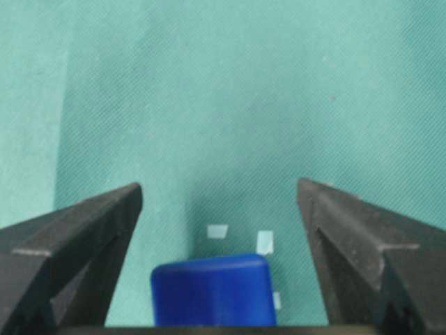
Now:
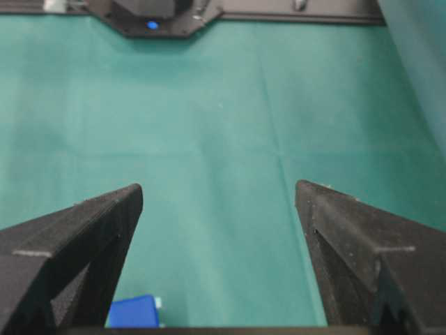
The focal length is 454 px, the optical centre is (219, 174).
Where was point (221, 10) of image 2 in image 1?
out of view
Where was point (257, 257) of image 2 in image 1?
out of view
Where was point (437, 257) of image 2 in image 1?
on the gripper
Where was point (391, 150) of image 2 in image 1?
out of view
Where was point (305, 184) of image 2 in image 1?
on the gripper
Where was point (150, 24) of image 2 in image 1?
out of view
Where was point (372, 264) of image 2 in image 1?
on the gripper
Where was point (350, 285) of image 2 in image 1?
on the gripper
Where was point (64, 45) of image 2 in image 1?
out of view
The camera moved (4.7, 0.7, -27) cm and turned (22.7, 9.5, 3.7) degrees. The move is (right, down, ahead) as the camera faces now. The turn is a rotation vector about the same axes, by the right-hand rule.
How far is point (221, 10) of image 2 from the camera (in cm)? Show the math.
In image 1: out of view, so can't triangulate
Depth ≈ 63.1 cm
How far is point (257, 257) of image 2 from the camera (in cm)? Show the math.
In image 1: out of view, so can't triangulate
Depth ≈ 47.1 cm
